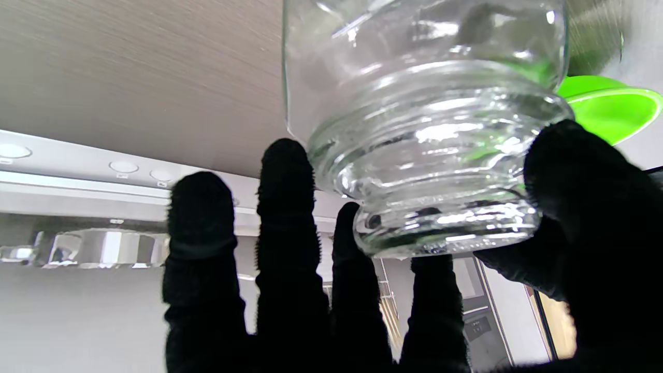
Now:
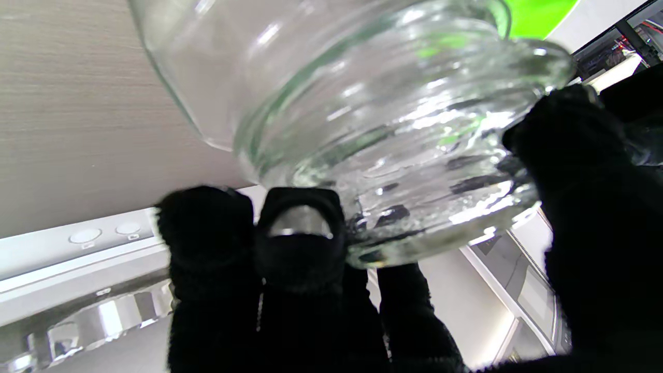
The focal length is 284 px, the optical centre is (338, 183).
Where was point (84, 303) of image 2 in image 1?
[96, 224]
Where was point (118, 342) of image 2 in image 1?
[109, 272]
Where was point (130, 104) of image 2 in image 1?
[223, 72]
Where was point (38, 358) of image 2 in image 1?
[37, 255]
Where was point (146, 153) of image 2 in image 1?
[211, 117]
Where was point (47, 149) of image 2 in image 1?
[139, 82]
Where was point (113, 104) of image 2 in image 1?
[210, 67]
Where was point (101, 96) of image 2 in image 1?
[205, 57]
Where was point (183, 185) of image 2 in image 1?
[223, 158]
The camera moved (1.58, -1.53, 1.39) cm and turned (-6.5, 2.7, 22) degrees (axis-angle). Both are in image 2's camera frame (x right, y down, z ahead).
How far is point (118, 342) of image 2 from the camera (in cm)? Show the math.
Same point in image 1: (109, 272)
Lens distortion: small
With the camera's turn undone = (109, 272) rotated by (6.5, -2.7, -22) degrees = (142, 321)
Shift in x = 142 − 118 = 24 px
Pixels from centre = 142 − 338 = -196 px
Depth = (focal length × move right − pixels from centre × move ahead) / shift = (284 × 1.58 − (-196) × 1.39) / 24 = (448.72 − (-272.44)) / 24 = 721.16 / 24 = 30.0 cm
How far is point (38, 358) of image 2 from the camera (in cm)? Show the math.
Same point in image 1: (37, 255)
Lens distortion: too large to triangulate
Depth by eye ≈ 26.3 cm
